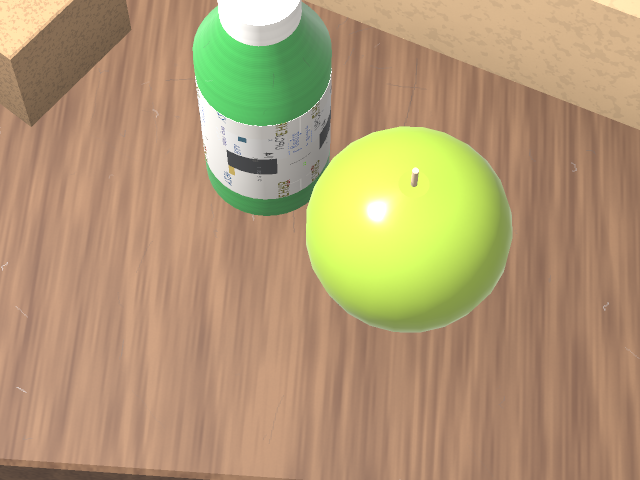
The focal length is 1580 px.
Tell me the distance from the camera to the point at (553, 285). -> ~64 cm
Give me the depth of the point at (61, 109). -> ~68 cm
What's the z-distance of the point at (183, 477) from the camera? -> ~61 cm
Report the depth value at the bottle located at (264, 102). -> ~58 cm
